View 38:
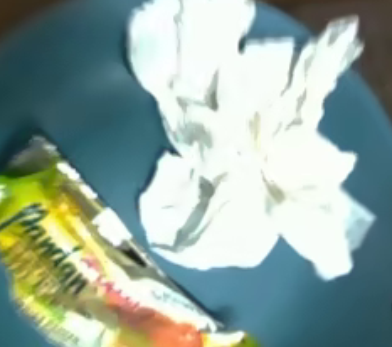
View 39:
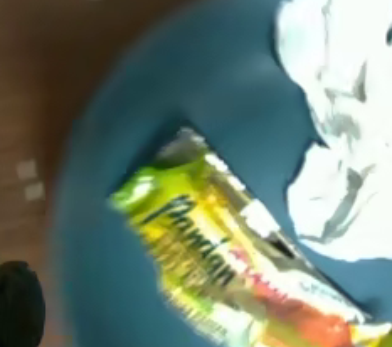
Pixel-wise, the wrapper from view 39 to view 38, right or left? left
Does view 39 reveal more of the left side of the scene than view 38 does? yes
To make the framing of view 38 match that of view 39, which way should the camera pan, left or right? left
